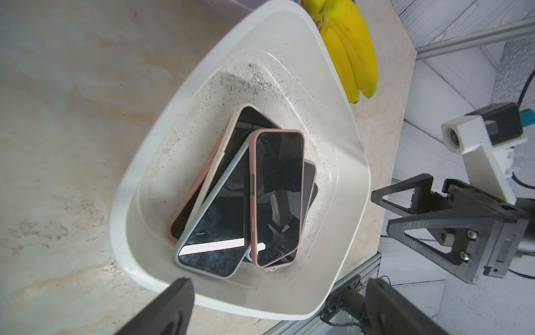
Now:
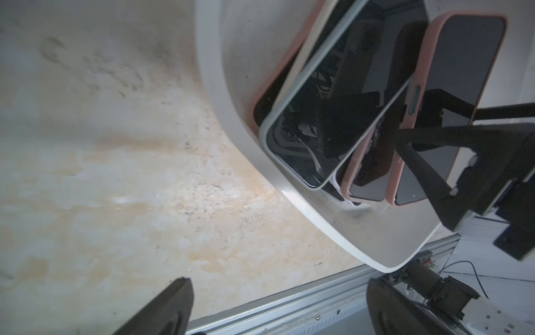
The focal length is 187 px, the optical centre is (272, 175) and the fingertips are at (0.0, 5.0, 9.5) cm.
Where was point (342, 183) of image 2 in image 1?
[252, 258]
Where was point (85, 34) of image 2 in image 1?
[13, 212]
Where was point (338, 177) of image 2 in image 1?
[250, 253]
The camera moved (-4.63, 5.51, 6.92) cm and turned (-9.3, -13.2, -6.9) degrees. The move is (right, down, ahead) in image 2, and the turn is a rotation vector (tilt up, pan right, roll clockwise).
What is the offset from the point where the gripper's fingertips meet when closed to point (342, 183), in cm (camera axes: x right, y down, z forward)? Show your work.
Match in image 1: (252, 258)
Lens distortion: small
Without the rotation = (252, 258) rotated by (9.3, 13.2, 6.9) degrees = (288, 223)
Parallax in x = 288 - 342 = -54 px
Pixels from centre = 288 - 272 = 16 px
Depth = (focal length * move right - pixels from centre * move ahead) / parallax = (187 * (-4.63) - 16 * 6.92) / (-54) = (-865.81 - 110.72) / (-54) = -976.53 / (-54) = 18.1 cm
Right of the camera = (x - centre x) * depth / focal length = (342 - 272) * 18.1 / 187 = 6.8 cm
Down from the camera = (y - centre y) * depth / focal length = (183 - 175) * 18.1 / 187 = 0.8 cm
From the fingertips = (right, down, depth) - fingertips = (6.8, 0.8, 18.1) - (0.0, 5.0, 9.5) = (6.8, -4.2, 8.6) cm
Would closing now pinch that exact spot? no
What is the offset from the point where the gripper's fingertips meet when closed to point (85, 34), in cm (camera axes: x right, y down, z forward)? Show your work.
Match in image 1: (13, 212)
Lens distortion: small, but non-square pixels can throw off triangulation
Depth ≈ 10.9 cm
Right of the camera ≈ -10.9 cm
Down from the camera ≈ -7.7 cm
From the fingertips = (right, down, depth) - fingertips = (-10.9, -7.7, 10.9) - (0.0, 5.0, 9.5) = (-10.9, -12.7, 1.4) cm
Would closing now pinch that exact spot? no
